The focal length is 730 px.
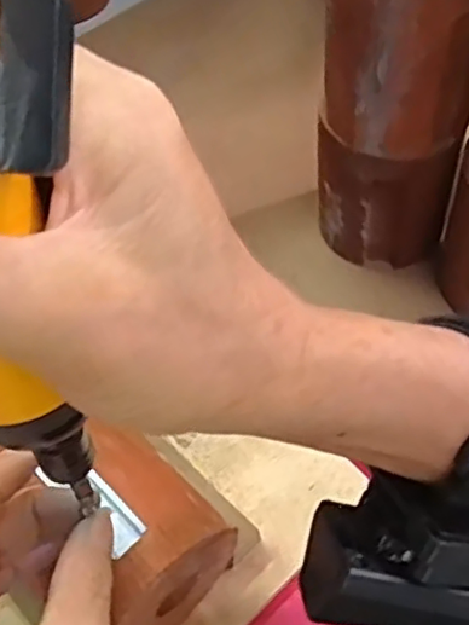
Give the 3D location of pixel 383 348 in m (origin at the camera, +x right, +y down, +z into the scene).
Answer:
(0.039, 0.009, 0.189)

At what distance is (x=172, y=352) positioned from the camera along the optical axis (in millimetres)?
150

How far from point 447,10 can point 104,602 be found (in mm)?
258

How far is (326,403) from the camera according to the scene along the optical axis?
0.185 m

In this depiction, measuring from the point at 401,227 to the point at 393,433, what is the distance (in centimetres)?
24.1

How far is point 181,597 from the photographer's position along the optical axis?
329 mm

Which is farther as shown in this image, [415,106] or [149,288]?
[415,106]

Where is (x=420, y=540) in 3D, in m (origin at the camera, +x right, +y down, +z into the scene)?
(0.053, 0.065, 0.210)

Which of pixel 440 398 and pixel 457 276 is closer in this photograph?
pixel 440 398

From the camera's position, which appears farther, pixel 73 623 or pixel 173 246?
pixel 73 623

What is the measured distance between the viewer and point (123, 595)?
0.947 ft

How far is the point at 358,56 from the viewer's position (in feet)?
1.051

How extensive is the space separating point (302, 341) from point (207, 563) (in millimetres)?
183

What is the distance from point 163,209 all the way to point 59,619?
163 mm

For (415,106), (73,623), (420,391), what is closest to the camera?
(420,391)

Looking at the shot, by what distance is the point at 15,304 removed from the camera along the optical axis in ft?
0.412

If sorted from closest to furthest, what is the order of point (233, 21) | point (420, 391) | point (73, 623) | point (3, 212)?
1. point (3, 212)
2. point (420, 391)
3. point (73, 623)
4. point (233, 21)

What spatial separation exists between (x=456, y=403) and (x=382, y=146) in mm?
194

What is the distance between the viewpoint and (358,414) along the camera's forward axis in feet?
0.619

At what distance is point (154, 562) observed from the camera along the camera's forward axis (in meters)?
0.291

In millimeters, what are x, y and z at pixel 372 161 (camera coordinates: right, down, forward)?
(71, -78, 371)

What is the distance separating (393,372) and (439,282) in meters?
0.262

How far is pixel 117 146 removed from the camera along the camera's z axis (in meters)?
0.142
